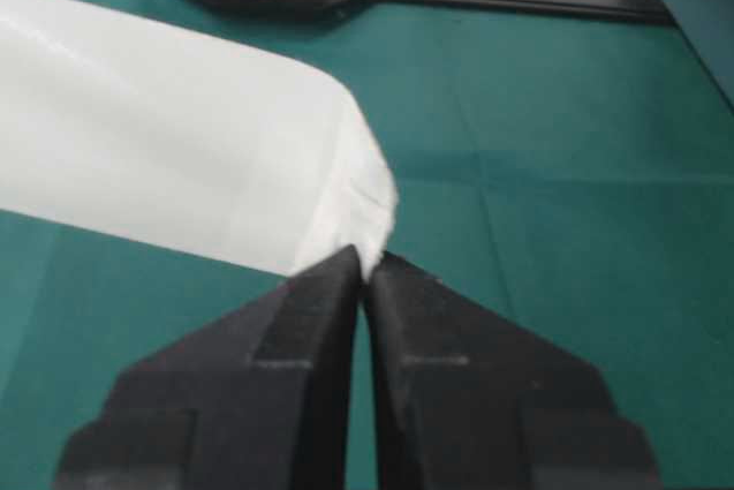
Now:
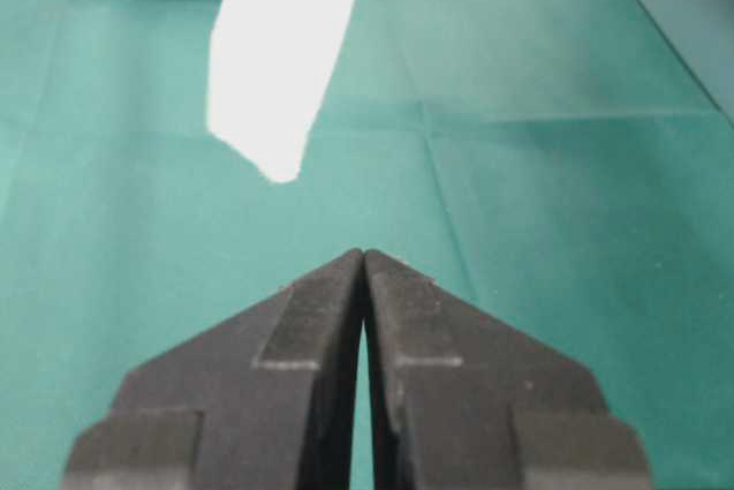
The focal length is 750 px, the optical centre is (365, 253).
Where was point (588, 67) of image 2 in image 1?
[645, 127]
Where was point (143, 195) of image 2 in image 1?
hidden
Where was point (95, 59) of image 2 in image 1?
hidden
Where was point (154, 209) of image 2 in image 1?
hidden
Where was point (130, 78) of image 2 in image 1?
hidden
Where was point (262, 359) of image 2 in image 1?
on the gripper
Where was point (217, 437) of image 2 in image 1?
on the gripper
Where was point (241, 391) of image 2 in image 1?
on the gripper
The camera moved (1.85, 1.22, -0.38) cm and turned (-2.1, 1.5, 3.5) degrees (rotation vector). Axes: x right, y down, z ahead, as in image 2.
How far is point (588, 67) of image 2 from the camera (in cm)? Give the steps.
Same point in image 1: (645, 127)
Lens distortion: small
Without the rotation = (645, 127) rotated by (2.1, -1.5, -3.5) degrees = (616, 84)
Shift in x = 616 - 588 = 28 px
Pixels from centre = 616 - 365 = 251 px
Depth = (focal length × move right - pixels from centre × move ahead) / shift = (750 × 1.85 - 251 × (-0.38)) / 28 = (1387.5 - (-95.38)) / 28 = 1482.88 / 28 = 53.0 cm
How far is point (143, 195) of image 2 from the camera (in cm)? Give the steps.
Same point in image 1: hidden, so can't triangulate
Depth ≈ 41.0 cm
